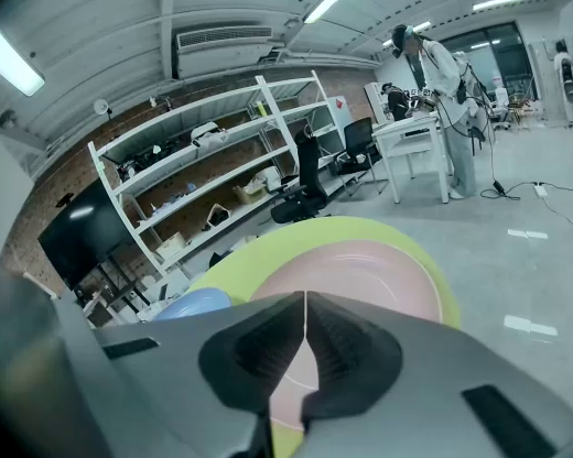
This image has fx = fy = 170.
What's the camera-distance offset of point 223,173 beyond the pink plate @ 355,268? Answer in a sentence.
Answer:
Point 223,173 is farther from the camera than the pink plate @ 355,268 by 1.95 m.
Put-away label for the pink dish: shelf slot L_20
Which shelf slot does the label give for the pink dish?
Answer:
Shelf slot L_20
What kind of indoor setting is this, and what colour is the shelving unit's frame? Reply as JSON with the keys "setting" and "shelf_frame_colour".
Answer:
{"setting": "workshop or lab-style room", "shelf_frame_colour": "white"}
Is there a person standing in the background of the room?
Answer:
Yes, there is.
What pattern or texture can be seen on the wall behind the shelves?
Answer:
The wall has a brown brick pattern.
